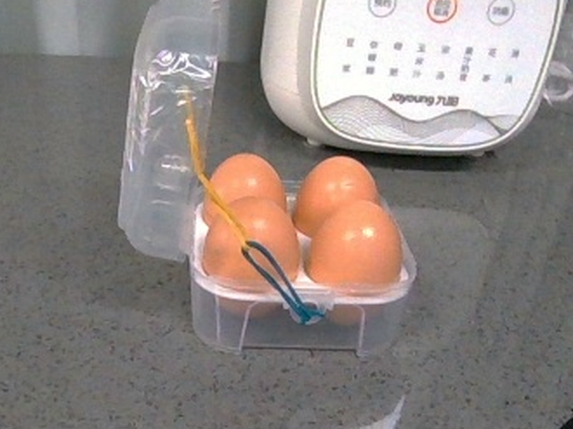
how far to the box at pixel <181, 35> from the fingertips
approx 0.191 metres

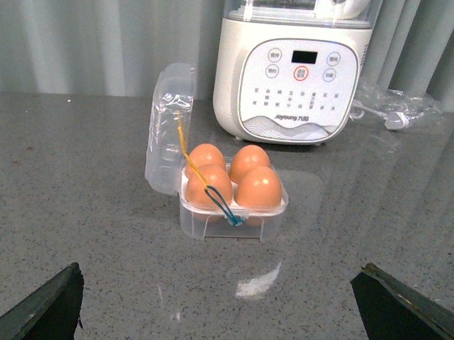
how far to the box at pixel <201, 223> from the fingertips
approx 0.200 metres

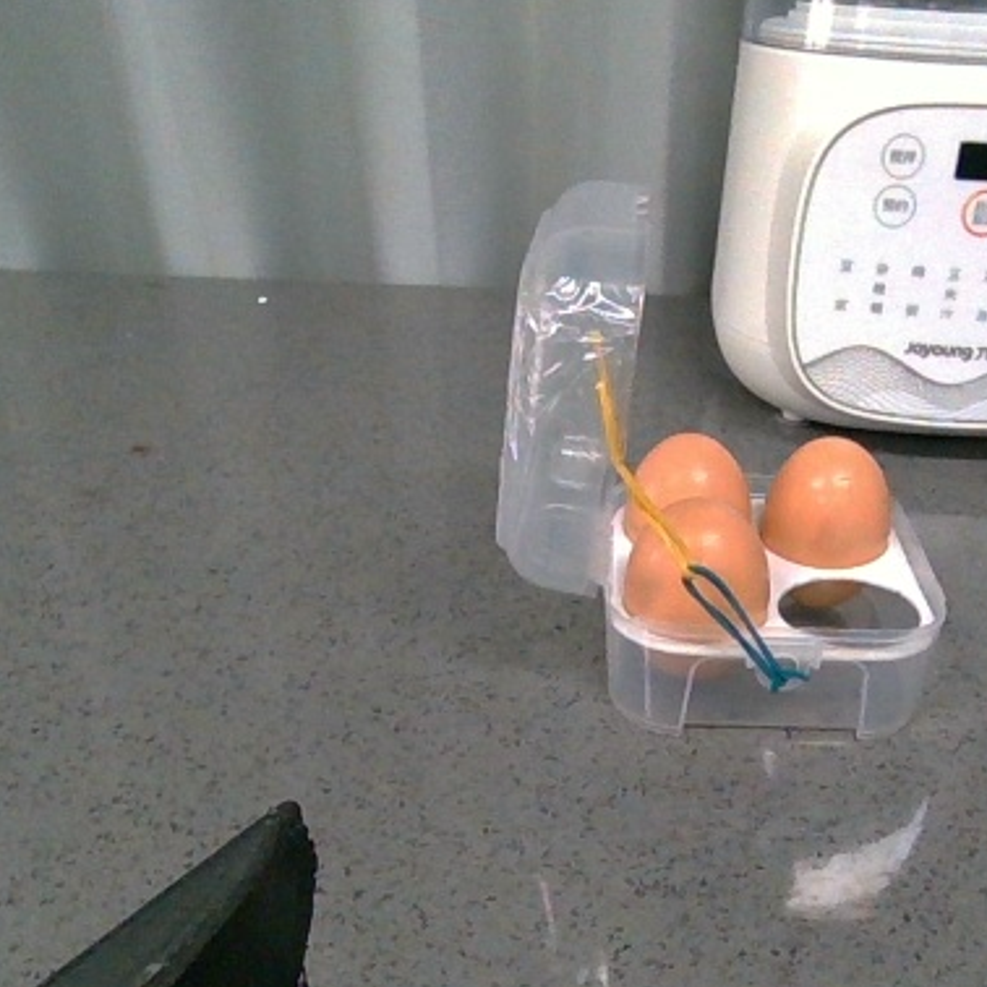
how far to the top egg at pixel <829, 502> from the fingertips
approx 0.240 metres

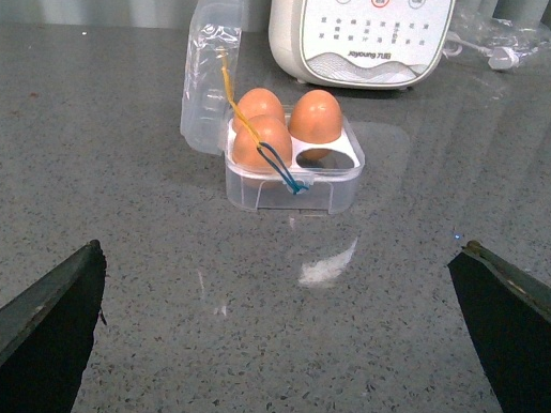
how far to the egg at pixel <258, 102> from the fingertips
approx 0.235 metres

